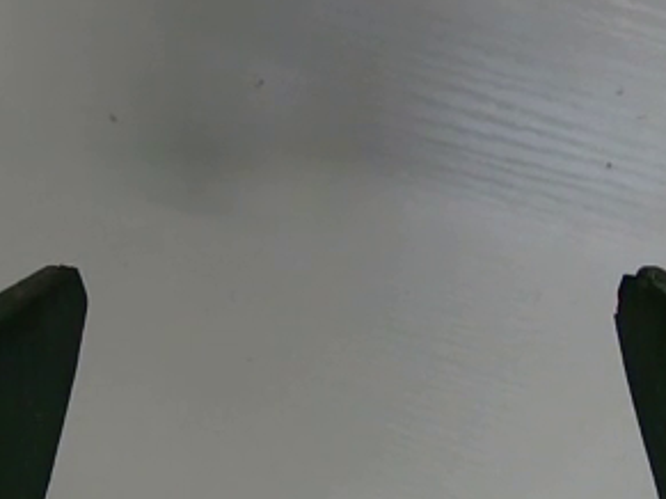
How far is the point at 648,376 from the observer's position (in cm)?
13.5

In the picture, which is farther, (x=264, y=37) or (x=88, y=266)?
(x=88, y=266)

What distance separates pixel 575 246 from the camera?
240 millimetres

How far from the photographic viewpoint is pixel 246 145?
0.236 m

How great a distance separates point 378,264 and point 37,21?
110mm

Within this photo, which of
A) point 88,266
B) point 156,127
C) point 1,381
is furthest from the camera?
point 88,266

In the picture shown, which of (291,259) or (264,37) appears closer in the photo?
(264,37)

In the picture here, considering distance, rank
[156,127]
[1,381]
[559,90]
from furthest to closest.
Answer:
[156,127] → [559,90] → [1,381]

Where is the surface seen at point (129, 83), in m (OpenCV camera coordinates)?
(-0.052, -0.043, 0.230)

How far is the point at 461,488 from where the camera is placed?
299mm

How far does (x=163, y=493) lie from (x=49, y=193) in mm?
120

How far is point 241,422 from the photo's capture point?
294 mm

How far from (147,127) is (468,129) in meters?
0.084

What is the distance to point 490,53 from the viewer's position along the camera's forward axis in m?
0.212

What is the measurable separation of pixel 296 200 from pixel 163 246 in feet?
0.139

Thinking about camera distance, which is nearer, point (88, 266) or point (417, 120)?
point (417, 120)

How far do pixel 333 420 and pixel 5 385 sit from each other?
177 mm

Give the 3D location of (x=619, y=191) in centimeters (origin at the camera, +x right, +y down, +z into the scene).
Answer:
(7.4, -1.5, 22.9)

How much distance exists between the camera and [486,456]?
0.289 metres

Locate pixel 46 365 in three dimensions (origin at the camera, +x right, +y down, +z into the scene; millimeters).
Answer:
(-42, 17, 136)

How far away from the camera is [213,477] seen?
311 mm

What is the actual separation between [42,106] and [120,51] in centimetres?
2.9

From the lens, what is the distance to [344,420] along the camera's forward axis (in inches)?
11.33
